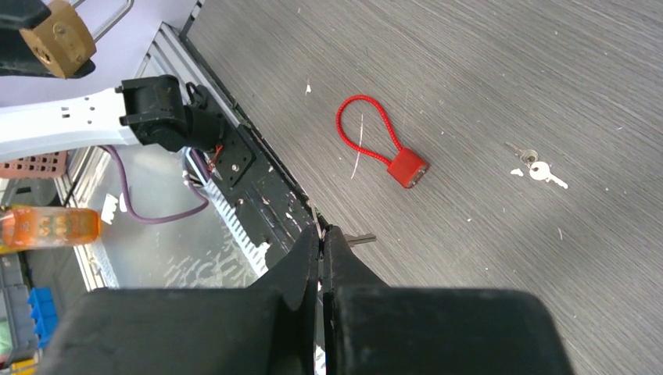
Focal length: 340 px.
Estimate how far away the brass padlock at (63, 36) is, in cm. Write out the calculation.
Actual size ≈ 3.0 cm
Edge pixels: (39, 59), (82, 19)
Size in the image = sqrt((82 - 39)^2 + (59 - 19)^2) = 59 px
Depth = focal length * actual size / size in the image = 340 * 3.0 / 59 = 17.3 cm
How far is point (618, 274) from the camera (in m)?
0.271
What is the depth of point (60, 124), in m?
0.403
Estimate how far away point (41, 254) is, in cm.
308.0
